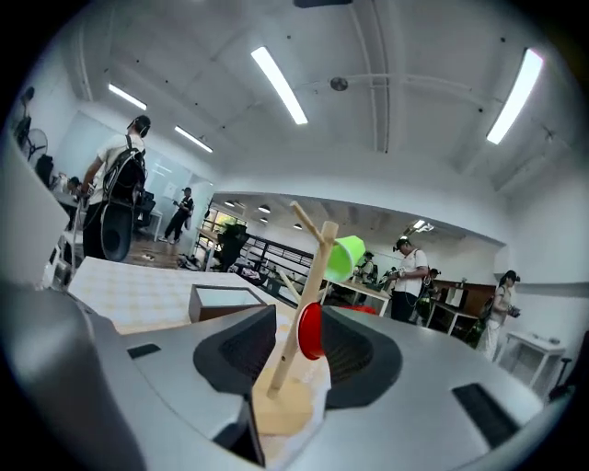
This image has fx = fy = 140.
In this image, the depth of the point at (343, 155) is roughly 2.59 meters.
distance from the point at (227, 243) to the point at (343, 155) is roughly 2.79 meters
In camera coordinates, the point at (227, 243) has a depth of 2.03 meters.
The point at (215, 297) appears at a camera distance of 0.34 meters.
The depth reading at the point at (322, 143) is 2.81 meters.
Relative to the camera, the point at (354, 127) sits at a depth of 2.12 meters.
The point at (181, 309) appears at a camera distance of 0.32 meters.
